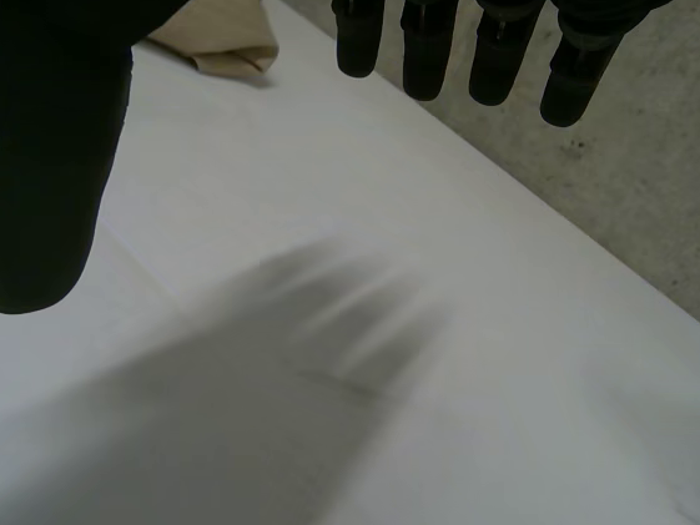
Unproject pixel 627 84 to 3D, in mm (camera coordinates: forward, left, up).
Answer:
(564, -313, 202)

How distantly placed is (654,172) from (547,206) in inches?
4.71

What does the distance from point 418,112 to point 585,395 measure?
440mm

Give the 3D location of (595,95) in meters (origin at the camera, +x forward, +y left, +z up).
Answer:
(0.582, -0.287, 0.195)

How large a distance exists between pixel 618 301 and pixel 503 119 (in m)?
0.278

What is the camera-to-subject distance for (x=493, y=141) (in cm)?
65.4

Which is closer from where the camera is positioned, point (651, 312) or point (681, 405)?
point (681, 405)

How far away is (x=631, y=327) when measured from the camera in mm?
449

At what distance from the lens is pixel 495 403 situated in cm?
25.7

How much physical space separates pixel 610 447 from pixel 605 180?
41.3 cm

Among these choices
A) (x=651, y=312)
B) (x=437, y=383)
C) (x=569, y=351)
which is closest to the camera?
(x=437, y=383)

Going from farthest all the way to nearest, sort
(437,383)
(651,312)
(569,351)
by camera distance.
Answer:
(651,312), (569,351), (437,383)

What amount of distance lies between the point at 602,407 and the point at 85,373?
0.958ft

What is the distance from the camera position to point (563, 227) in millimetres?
587

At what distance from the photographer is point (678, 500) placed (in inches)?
10.86

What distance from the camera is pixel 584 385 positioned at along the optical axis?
31.7 centimetres

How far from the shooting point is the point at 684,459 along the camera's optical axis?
313 millimetres

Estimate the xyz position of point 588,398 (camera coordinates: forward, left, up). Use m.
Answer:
(0.309, -0.149, -0.085)

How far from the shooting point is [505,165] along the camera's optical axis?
65.2cm

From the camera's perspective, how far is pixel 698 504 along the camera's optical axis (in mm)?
284

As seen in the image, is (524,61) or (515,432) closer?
(515,432)

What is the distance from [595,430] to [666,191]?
1.333 feet
